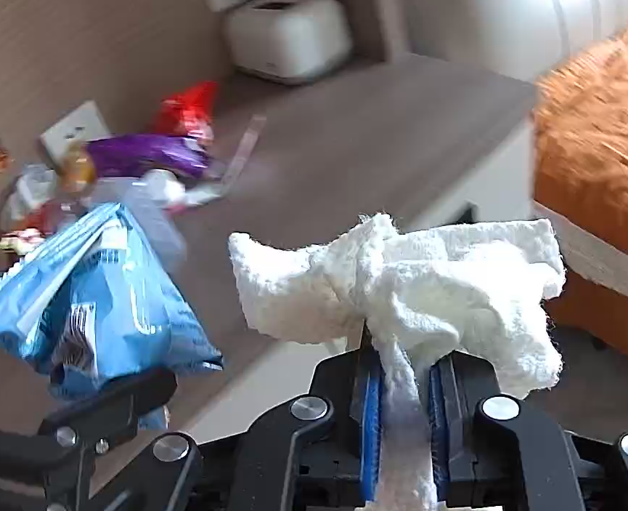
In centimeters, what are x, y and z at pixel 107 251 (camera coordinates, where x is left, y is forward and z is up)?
(7.2, 14.2, 0.0)

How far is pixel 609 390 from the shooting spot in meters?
0.85

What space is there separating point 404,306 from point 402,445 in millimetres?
36

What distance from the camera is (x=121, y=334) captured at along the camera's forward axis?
13.9 centimetres

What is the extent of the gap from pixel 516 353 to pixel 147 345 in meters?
0.12

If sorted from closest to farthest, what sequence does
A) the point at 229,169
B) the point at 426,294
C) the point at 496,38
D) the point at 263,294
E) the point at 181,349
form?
the point at 426,294, the point at 263,294, the point at 181,349, the point at 229,169, the point at 496,38

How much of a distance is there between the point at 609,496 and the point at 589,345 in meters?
1.11

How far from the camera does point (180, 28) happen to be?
55.5 cm

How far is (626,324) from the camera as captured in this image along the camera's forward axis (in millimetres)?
712

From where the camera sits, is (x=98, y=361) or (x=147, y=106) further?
(x=147, y=106)

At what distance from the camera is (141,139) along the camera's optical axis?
38.3cm

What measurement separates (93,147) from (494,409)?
0.42m

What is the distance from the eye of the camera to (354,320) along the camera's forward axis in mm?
124

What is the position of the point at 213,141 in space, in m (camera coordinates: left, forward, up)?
(0.121, 0.503, 0.129)

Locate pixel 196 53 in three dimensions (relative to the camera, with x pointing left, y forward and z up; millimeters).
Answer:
(183, 589, 285)

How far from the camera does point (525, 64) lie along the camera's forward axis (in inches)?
27.74

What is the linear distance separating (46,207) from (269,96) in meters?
0.31

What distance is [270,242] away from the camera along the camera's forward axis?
0.35 m

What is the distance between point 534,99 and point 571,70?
1.654 feet

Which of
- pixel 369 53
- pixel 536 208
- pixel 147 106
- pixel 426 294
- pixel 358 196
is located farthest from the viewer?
pixel 536 208

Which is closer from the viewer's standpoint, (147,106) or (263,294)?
(263,294)

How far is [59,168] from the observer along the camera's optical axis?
21.09 inches

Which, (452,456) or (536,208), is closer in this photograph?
(452,456)
